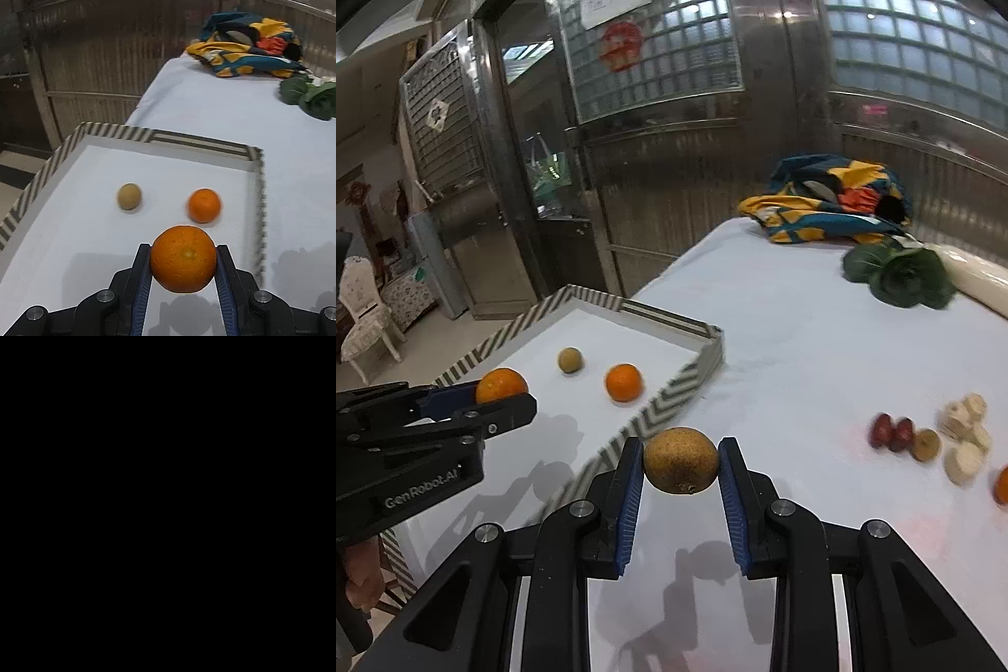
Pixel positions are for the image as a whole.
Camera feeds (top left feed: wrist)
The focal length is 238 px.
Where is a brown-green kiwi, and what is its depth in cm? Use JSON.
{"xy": [129, 196], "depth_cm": 22.3}
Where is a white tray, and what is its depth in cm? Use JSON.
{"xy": [16, 212], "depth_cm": 18.8}
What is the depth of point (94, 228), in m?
0.218
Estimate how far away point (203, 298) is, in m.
0.179
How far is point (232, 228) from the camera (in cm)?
22.4
